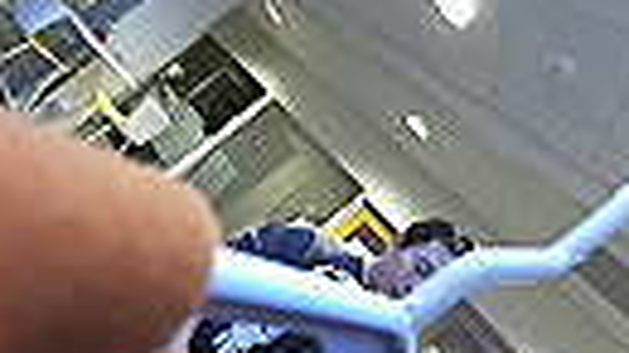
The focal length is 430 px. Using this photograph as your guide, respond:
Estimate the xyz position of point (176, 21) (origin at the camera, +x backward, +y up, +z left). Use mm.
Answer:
(-3619, 1300, 1160)

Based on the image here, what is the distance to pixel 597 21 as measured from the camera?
1.739 m

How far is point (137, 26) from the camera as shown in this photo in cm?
344.0

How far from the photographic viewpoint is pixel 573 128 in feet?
7.084

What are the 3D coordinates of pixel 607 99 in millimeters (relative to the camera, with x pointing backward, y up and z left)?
(-1908, 318, -1206)

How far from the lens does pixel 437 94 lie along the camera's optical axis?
2.682 metres

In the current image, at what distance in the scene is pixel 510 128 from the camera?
2467mm

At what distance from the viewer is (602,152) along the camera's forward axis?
2109 mm

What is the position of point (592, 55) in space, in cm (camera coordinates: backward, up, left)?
(-183.9, 47.9, -110.2)

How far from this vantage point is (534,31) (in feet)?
6.559

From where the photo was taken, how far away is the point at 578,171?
2284 mm

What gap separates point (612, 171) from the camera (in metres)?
2.130
